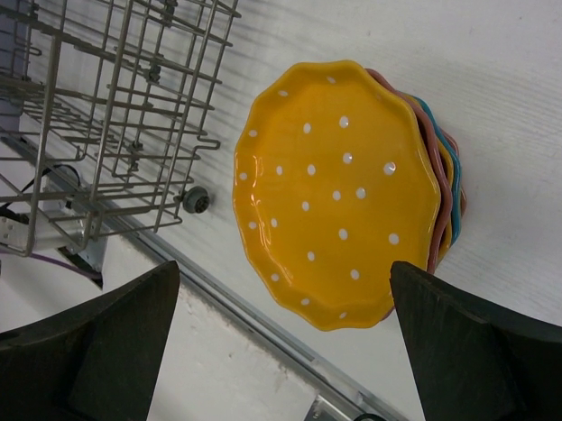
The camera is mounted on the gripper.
When you look at this photo, can you tell me which of the two, point 528,372 or point 281,315, is positioned farther away from the camera that took it?
A: point 281,315
B: point 528,372
A: point 281,315
Please report the distance between the lens and point 66,128.
A: 23 inches
B: 12 inches
A: 23 inches
So how far away from us is point 357,183 in this picture?
A: 3 inches
B: 2 inches
C: 9 inches
D: 5 inches
C: 9 inches
Would you say point 259,175 lies more than 6.5 inches from where the camera is?
A: No
B: Yes
B: Yes
